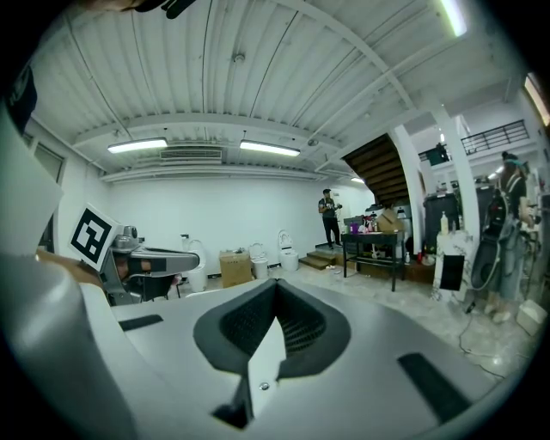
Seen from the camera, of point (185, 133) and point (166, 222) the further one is point (166, 222).
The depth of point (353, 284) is 185 centimeters.
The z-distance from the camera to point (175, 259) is 15 centimeters.
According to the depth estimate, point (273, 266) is 332 centimeters from the camera.
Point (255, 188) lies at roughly 337 centimeters from the camera.
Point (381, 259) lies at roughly 181 centimeters from the camera.
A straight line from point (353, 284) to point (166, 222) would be 399 centimeters long.
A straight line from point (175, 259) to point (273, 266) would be 340 centimeters long.
